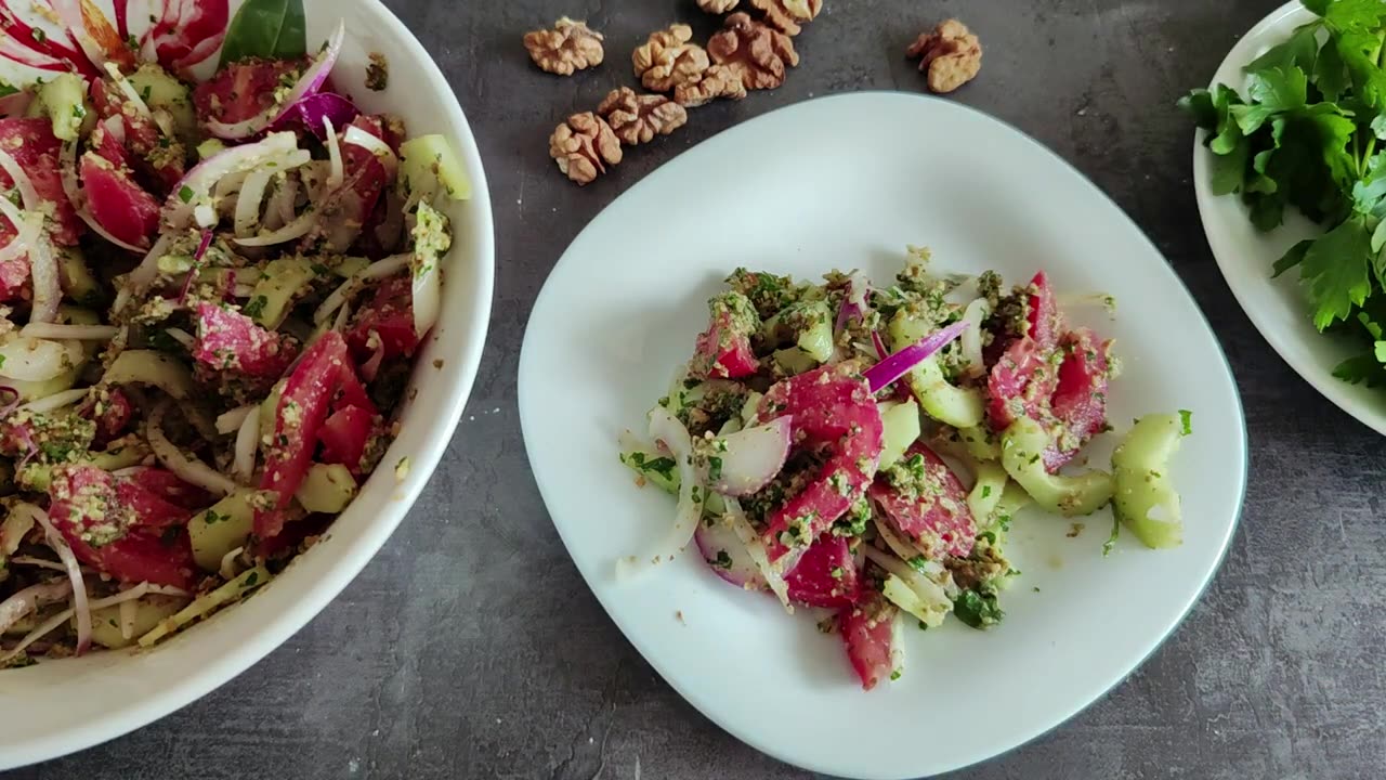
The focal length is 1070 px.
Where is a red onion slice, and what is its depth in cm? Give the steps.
Pixel: (291, 98)
Endpoints: (226, 139), (345, 35)
Span in pixels = √((345 − 226)² + (139 − 35)²) = 158 px
Real span ≈ 3.9 cm
Distance = focal length × real span / span in pixels = 1070 × 3.9 / 158 = 26.4 cm
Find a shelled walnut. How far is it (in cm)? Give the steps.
Pixel: (641, 115)
Endpoints: (598, 109), (688, 119)
Span in pixels = √((688 − 598)² + (119 − 109)²) = 91 px
Real span ≈ 3.2 cm
Distance = focal length × real span / span in pixels = 1070 × 3.2 / 91 = 37.6 cm
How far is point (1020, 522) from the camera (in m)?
0.34
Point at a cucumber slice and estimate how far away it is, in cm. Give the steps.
Pixel: (1149, 482)
Endpoints: (1149, 415), (1152, 548)
Span in pixels = √((1152 − 1149)² + (548 − 415)²) = 133 px
Real span ≈ 4.1 cm
Distance = focal length × real span / span in pixels = 1070 × 4.1 / 133 = 33.0 cm
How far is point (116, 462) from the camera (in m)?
0.25
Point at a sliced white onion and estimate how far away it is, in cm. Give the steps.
Pixel: (687, 494)
Endpoints: (658, 562), (682, 424)
Span in pixels = √((682 − 658)² + (562 − 424)²) = 140 px
Real span ≈ 4.3 cm
Distance = focal length × real span / span in pixels = 1070 × 4.3 / 140 = 32.9 cm
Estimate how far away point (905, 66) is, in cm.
39.6
